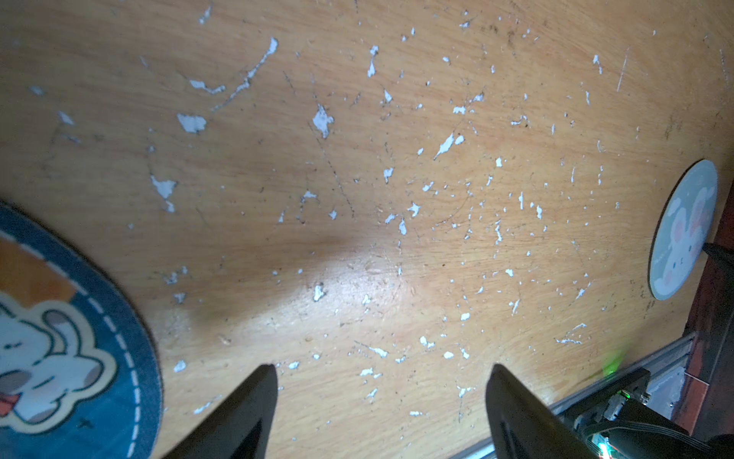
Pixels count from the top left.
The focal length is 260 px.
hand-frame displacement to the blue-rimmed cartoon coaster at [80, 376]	108mm left, then 1mm down, then 0mm back
